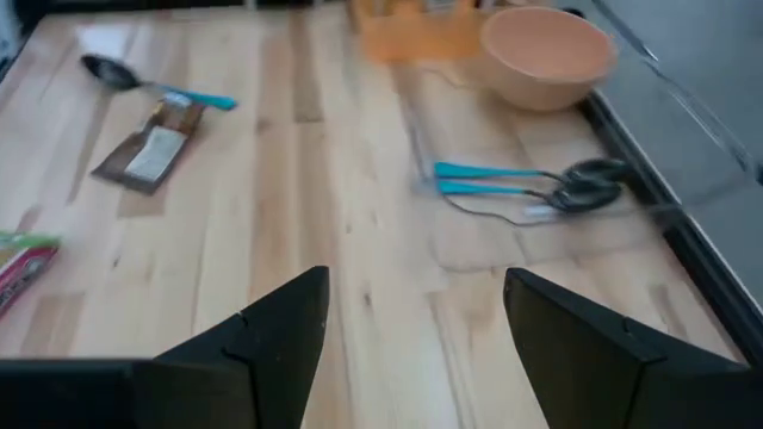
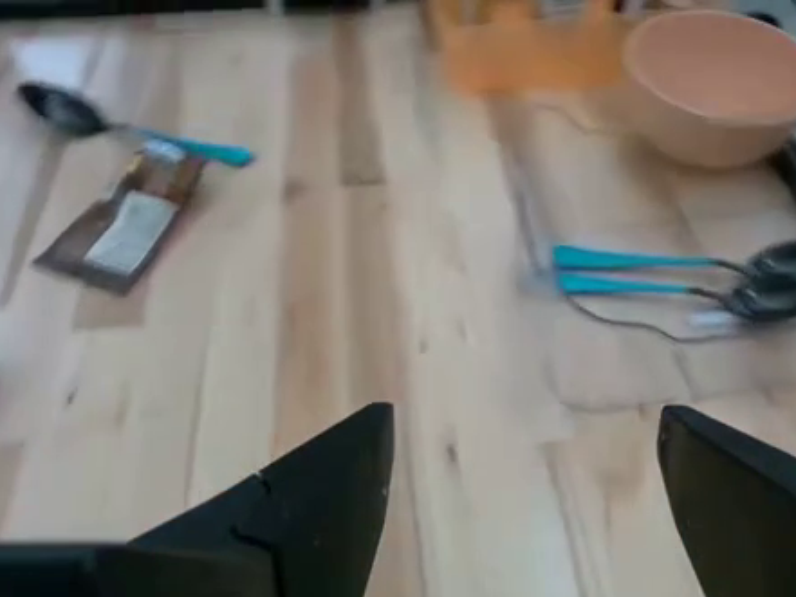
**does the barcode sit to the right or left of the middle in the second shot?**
left

